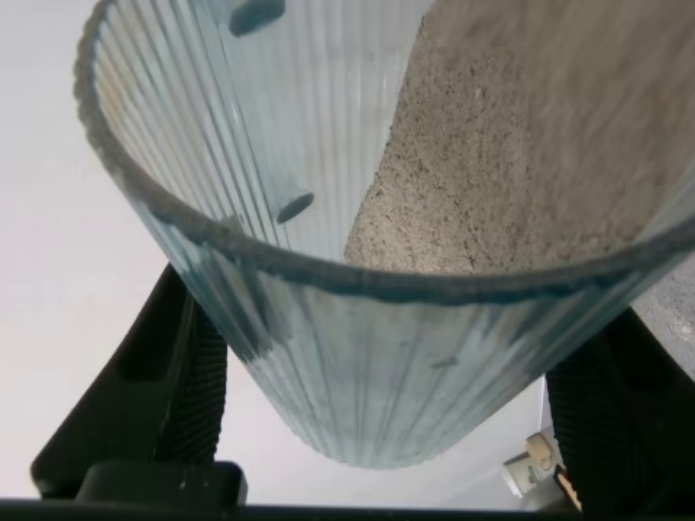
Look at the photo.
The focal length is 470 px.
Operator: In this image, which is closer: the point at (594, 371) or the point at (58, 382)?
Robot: the point at (594, 371)
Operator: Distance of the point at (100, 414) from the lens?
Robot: 2.8 inches
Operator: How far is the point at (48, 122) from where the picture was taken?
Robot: 13.3 inches
